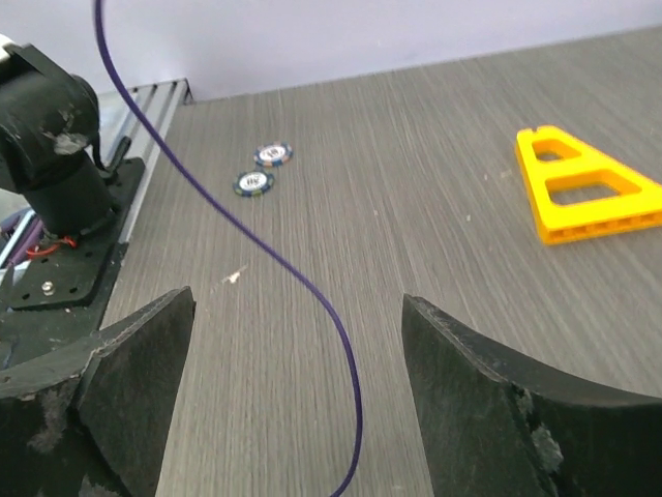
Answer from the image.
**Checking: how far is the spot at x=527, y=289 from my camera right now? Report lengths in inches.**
Close to 11.9 inches.

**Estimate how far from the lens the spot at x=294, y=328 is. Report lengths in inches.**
Its depth is about 11.8 inches.

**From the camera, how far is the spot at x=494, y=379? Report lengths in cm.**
It's 7.9 centimeters away.

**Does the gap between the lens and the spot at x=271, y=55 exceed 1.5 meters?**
No

